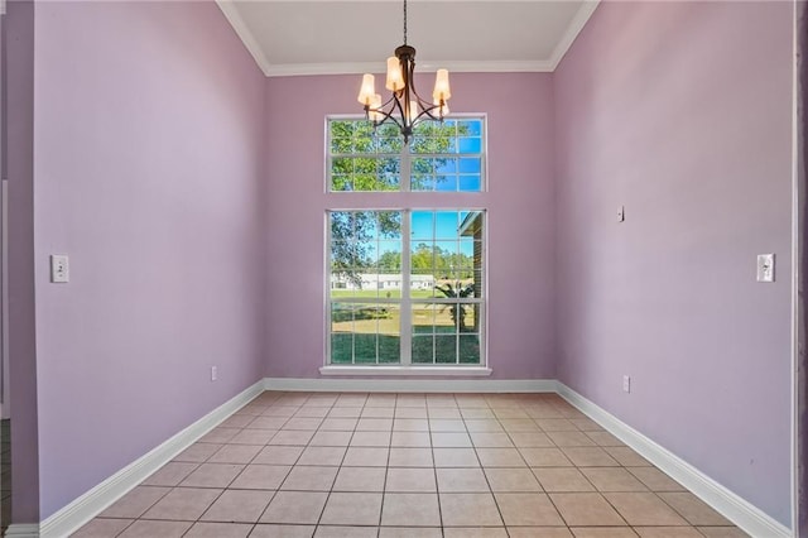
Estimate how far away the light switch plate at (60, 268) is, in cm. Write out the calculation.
Edges: (59, 254), (60, 283)
Real size ≈ 12.1 cm
Apparent size = √((60 − 59)² + (283 − 254)²) = 29 px
Focal length ≈ 410 px
Depth = focal length × real size / apparent size = 410 × 12.1 / 29 = 171.1 cm
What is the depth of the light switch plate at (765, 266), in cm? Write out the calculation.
Edges: (765, 253), (765, 282)
Real size ≈ 12.0 cm
Apparent size = 282 − 253 = 29 px
Depth = focal length × real size / apparent size = 410 × 12.0 / 29 = 169.7 cm
